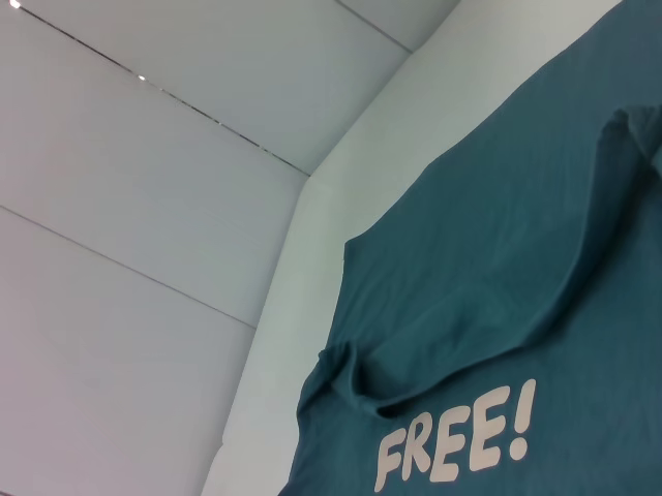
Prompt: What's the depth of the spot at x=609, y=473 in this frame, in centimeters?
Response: 31.0

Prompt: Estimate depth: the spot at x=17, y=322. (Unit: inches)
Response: 36.8

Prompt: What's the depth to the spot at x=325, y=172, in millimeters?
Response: 1244

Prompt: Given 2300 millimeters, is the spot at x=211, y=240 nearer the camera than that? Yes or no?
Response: Yes.

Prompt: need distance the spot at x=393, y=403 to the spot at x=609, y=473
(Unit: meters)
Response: 0.227

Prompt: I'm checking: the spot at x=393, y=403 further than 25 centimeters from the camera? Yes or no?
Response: Yes.

